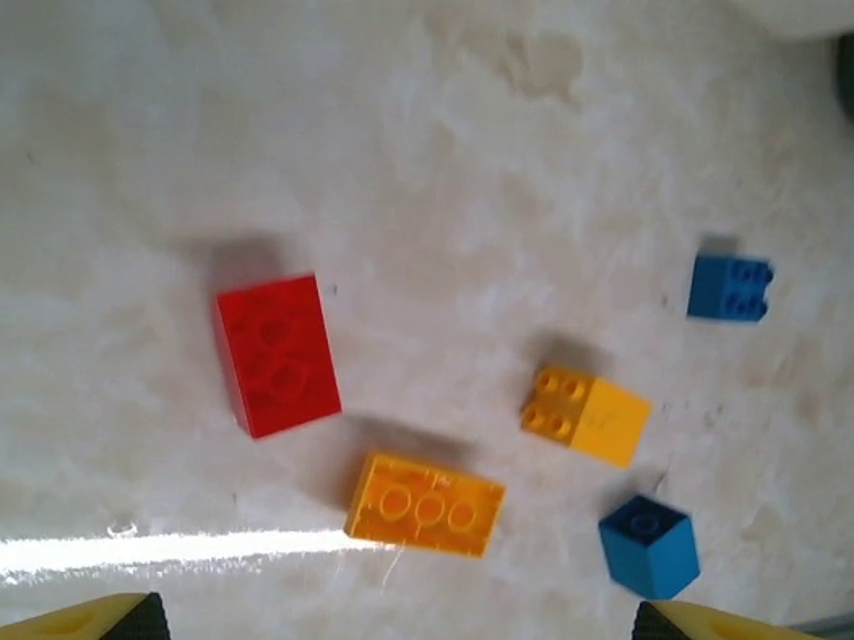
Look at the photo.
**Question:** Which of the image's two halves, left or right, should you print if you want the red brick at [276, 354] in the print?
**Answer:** left

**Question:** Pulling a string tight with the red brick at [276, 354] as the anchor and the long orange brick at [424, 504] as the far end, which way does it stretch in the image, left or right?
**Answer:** right

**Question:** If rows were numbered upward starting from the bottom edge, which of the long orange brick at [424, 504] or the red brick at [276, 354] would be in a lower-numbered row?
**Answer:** the long orange brick

